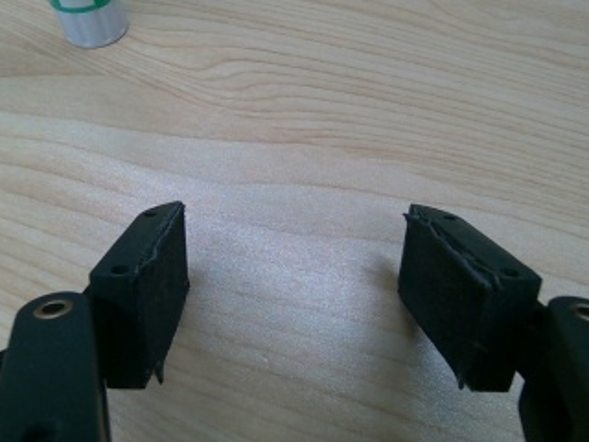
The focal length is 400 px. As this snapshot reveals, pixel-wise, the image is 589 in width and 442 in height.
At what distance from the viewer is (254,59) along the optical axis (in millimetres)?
148

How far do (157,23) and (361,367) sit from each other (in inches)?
5.73

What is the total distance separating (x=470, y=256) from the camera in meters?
0.074

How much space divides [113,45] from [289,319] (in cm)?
12.3

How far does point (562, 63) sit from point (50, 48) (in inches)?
7.63

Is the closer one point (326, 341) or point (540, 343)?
point (540, 343)

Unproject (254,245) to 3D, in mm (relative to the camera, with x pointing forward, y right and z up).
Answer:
(111, -11, -7)

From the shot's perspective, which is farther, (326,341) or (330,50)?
(330,50)

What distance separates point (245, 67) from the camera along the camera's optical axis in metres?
0.145

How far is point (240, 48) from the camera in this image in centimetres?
15.0

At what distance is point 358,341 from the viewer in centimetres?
10.0

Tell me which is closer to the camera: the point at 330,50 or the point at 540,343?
the point at 540,343

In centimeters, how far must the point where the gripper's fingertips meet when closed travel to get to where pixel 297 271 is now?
0.7

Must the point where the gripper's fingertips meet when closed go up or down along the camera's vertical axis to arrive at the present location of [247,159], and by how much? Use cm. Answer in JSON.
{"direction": "up", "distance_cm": 2.8}

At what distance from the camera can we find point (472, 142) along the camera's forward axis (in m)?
0.136

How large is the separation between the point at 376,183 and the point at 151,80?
0.086m

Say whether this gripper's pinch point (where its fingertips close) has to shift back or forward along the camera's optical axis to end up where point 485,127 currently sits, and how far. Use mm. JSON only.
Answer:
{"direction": "forward", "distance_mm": 27}

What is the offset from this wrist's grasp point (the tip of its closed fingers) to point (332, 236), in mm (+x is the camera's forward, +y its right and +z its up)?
(1, 11, 4)

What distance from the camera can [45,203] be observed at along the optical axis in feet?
0.366

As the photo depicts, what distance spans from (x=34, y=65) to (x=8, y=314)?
9.5 centimetres

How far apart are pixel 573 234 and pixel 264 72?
111mm

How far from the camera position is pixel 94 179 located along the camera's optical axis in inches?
4.60

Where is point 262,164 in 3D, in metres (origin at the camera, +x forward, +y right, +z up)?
(0.124, -0.010, 0.018)

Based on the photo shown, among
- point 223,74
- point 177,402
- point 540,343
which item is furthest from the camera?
point 223,74

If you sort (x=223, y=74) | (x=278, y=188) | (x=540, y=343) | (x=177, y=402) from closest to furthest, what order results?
(x=540, y=343), (x=177, y=402), (x=278, y=188), (x=223, y=74)

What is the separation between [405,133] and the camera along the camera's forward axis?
0.445 feet

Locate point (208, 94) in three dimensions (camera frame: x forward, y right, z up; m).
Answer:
(0.137, -0.030, 0.044)
